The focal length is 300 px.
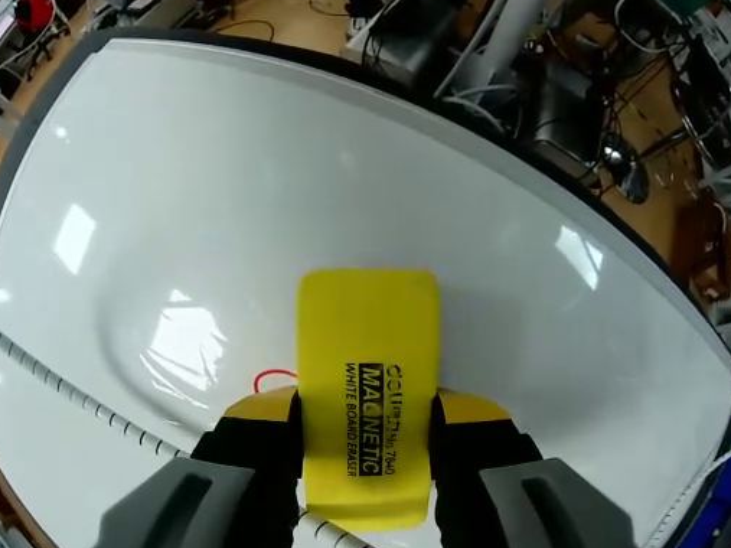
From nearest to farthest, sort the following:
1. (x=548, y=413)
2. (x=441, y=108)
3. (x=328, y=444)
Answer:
(x=328, y=444)
(x=548, y=413)
(x=441, y=108)

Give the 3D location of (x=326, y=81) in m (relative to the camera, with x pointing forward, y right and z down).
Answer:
(0.149, -0.023, -0.110)

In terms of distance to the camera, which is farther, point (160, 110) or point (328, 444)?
point (160, 110)

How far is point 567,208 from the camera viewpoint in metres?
0.143

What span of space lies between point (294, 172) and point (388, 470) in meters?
0.136

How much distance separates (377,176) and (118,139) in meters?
0.183

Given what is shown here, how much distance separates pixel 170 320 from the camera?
0.131 metres

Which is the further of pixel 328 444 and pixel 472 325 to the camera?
pixel 472 325

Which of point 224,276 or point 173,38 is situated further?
point 173,38

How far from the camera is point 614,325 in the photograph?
136mm

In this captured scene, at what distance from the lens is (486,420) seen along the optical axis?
75 mm

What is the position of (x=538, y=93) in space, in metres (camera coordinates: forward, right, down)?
(0.686, 0.523, -0.539)

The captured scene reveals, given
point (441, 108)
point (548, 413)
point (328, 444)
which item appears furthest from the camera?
point (441, 108)

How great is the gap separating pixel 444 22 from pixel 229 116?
3.139 feet

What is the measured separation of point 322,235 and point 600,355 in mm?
170

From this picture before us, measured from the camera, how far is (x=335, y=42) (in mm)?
1042

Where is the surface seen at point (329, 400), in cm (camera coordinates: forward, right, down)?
(9.1, -1.1, 4.0)

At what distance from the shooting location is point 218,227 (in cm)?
13.7

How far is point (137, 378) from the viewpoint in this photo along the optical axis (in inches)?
4.95

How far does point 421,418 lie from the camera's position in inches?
3.57

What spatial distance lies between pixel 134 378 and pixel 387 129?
19.5 centimetres

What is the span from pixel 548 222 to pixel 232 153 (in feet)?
0.572

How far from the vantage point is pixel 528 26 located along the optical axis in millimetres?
463
